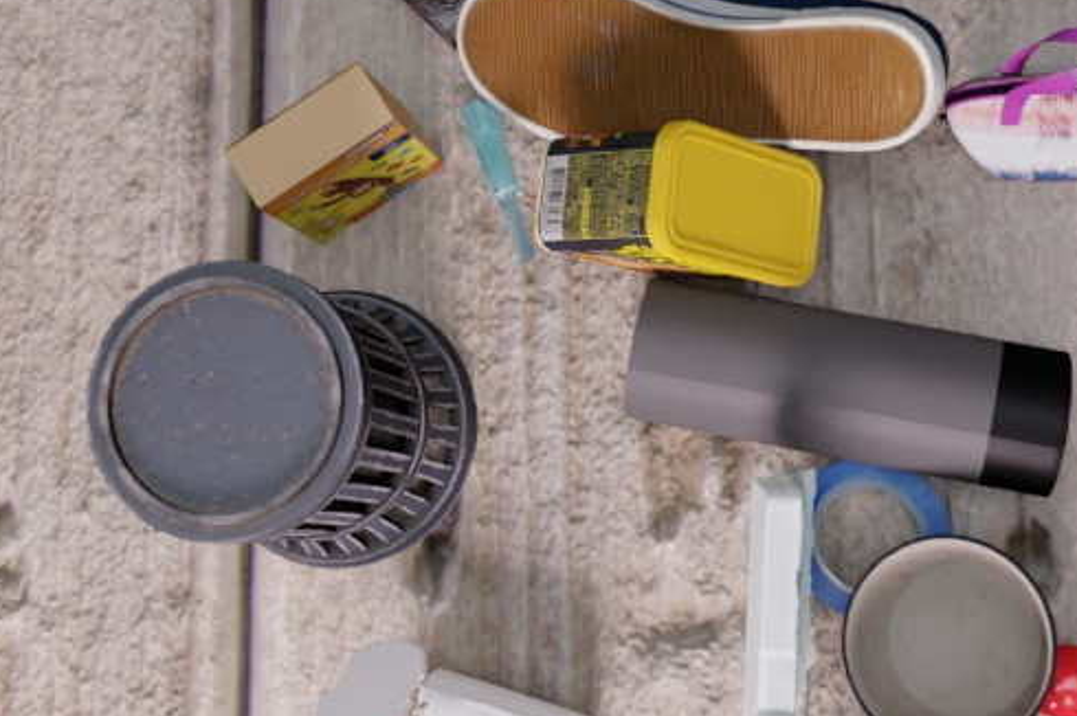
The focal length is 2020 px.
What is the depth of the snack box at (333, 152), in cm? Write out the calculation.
Opposite edges: (260, 210), (408, 110)
True span across the line of sight ≈ 10.3 cm
Span in the image = √((408 - 260)² + (210 - 110)²) = 179 px
Depth = focal length · true span / span in the image = 2020 · 10.3 / 179 = 116.2 cm
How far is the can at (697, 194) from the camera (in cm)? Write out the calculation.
Opposite edges: (542, 181), (823, 213)
True span across the line of sight ≈ 15.7 cm
Span in the image = √((823 - 542)² + (213 - 181)²) = 283 px
Depth = focal length · true span / span in the image = 2020 · 15.7 / 283 = 112.1 cm
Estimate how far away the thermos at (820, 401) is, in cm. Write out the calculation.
Opposite edges: (629, 345), (1069, 427)
True span across the line of sight ≈ 25.1 cm
Span in the image = √((1069 - 629)² + (427 - 345)²) = 448 px
Depth = focal length · true span / span in the image = 2020 · 25.1 / 448 = 113.2 cm
